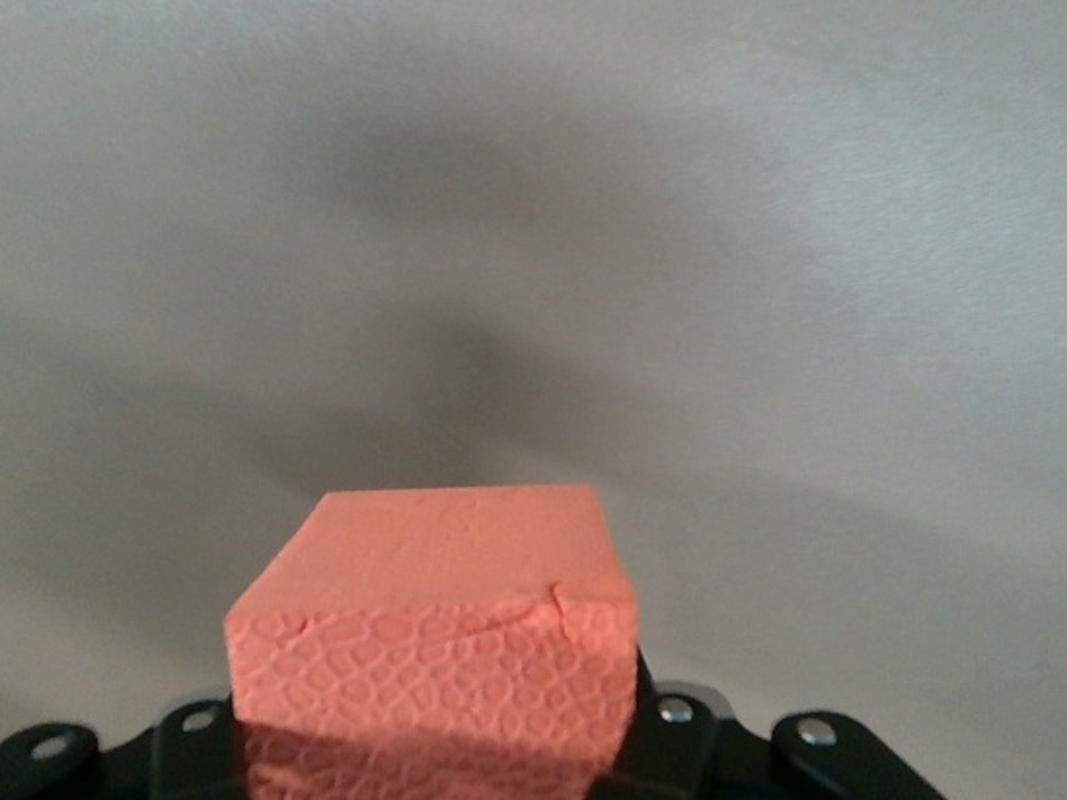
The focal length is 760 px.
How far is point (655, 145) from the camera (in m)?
0.225
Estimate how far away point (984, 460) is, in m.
0.227
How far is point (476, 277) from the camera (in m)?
0.246
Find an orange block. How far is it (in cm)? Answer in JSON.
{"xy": [435, 647], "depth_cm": 10.6}
